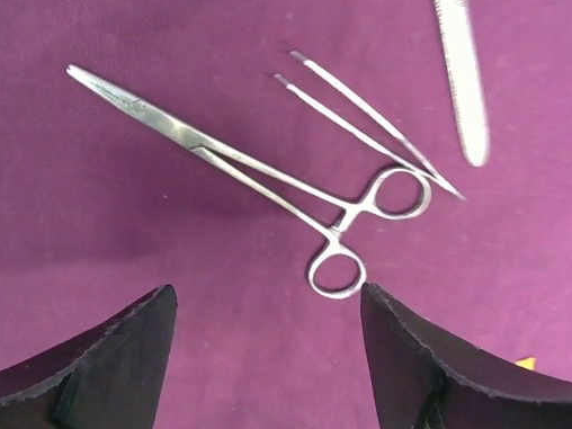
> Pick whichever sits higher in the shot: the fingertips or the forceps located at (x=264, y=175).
the forceps located at (x=264, y=175)
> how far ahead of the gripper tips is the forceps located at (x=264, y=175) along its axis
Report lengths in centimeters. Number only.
4.0
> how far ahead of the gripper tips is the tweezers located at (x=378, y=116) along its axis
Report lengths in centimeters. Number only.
5.7
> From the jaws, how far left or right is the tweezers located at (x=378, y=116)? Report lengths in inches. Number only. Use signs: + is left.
-1.6
